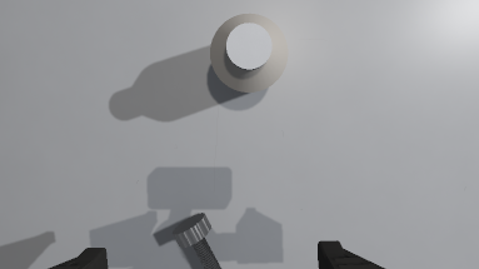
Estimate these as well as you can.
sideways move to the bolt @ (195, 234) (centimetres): left 4
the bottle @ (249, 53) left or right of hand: right
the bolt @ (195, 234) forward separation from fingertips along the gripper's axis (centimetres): 19
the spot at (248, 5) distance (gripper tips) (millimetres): 275
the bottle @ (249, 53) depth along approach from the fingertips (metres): 0.10
